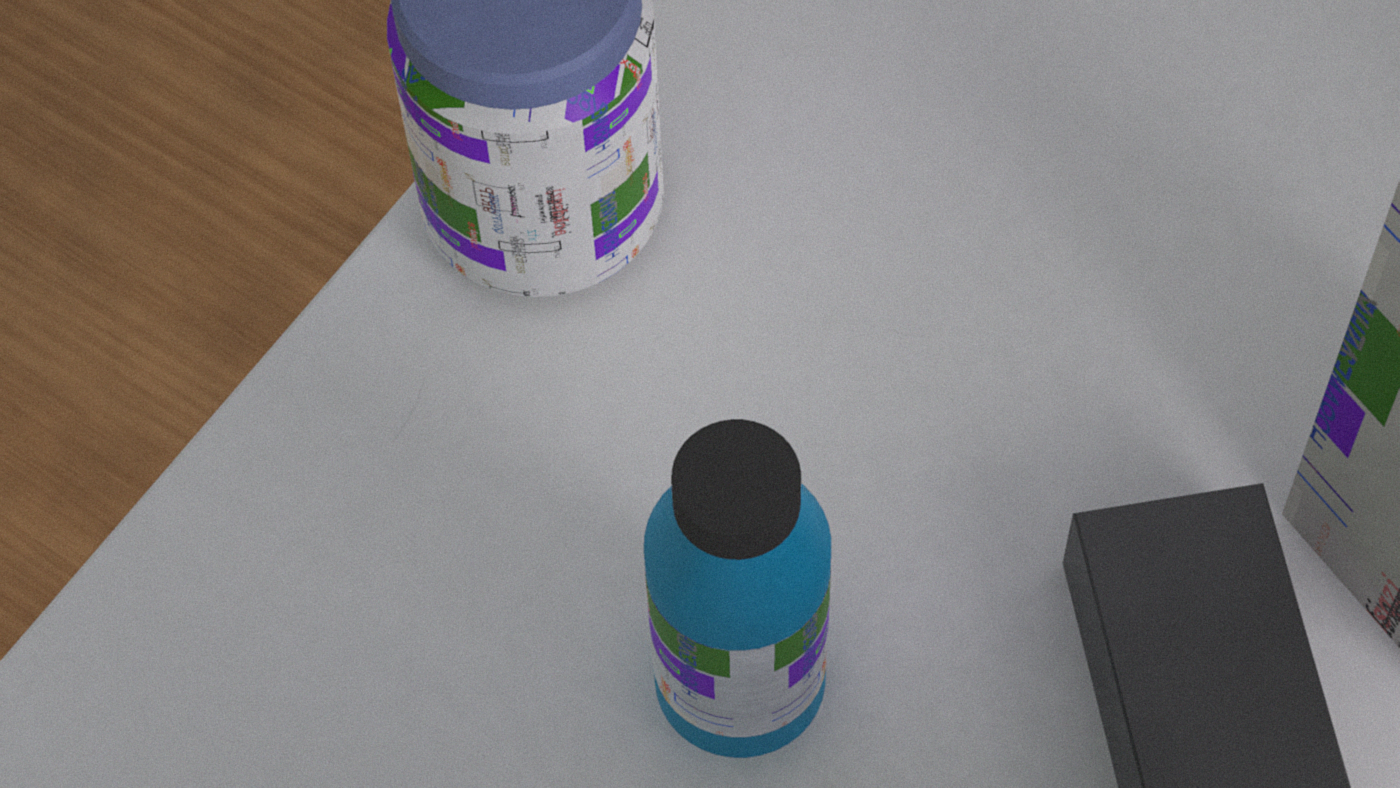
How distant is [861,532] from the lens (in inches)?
31.61

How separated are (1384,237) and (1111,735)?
16.1 centimetres

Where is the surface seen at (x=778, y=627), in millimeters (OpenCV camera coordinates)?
(19, 56, 704)

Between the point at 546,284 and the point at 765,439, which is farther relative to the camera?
the point at 546,284

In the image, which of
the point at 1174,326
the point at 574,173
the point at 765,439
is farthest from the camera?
the point at 1174,326

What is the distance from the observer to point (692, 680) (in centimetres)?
73.5

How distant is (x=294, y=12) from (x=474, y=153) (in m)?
0.986

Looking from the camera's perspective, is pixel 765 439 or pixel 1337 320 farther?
pixel 1337 320

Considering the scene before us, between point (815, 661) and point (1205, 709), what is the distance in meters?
0.099

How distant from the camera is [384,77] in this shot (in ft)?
5.595

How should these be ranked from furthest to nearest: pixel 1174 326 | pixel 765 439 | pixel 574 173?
pixel 1174 326 → pixel 574 173 → pixel 765 439

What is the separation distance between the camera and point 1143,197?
85.2 cm

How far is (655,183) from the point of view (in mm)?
827

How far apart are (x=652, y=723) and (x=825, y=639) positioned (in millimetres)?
61

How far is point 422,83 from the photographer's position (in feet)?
2.508

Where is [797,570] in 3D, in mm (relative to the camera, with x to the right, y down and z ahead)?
(23, 42, 696)

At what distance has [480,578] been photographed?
31.44 inches

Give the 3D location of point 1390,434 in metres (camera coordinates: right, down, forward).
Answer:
(0.169, 0.010, 0.722)

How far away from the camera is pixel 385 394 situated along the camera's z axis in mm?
826

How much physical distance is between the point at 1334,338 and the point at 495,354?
235 millimetres

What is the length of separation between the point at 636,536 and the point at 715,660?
93 millimetres

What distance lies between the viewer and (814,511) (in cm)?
70.4

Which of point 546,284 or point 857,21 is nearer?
point 546,284
